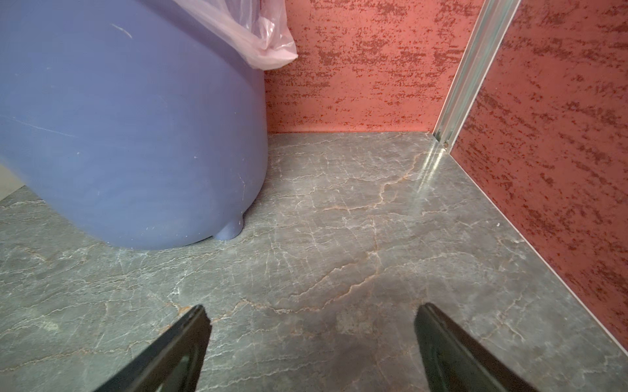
distance from camera to the blue bin located at column 136, row 136, in centimetres?
Answer:
roughly 13 centimeters
Which one's nearer, the point at column 431, row 272 or the point at column 339, row 338?
Answer:
the point at column 339, row 338
For this image, determine the depth of the point at column 338, row 186. Use centimetres.
Answer:
roughly 32 centimeters
73 centimeters: is the point at column 516, row 154 farther than that from the camera?
Answer:
no
Is the distance from the camera to the point at column 507, row 40 greater than the distance to the point at column 301, row 241?
Answer:
yes
Depth estimate for the point at column 117, row 241, please. Use centimetres.
Answer:
roughly 20 centimeters
